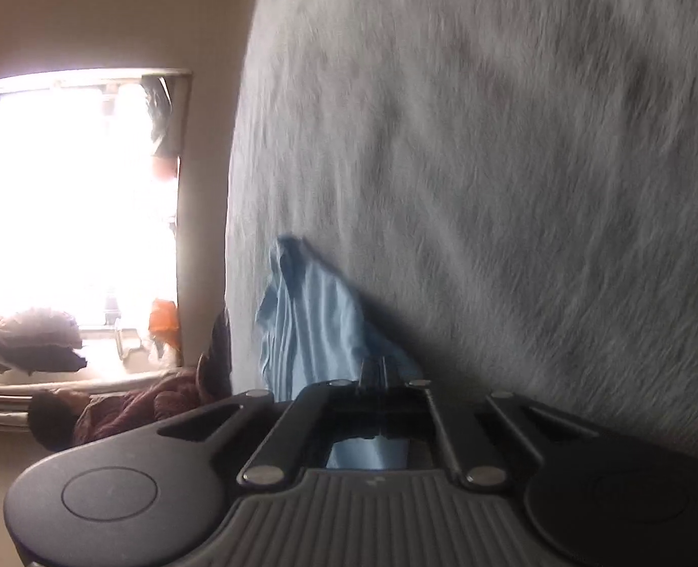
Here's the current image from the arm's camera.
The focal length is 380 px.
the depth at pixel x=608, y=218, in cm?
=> 9.0 cm
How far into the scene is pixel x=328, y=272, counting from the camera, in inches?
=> 10.3 in
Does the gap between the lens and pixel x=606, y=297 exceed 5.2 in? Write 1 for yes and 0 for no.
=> 0
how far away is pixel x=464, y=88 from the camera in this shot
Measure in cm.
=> 14.5 cm
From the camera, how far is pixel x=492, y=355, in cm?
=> 13.4 cm
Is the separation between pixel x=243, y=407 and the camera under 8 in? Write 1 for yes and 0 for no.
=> 1
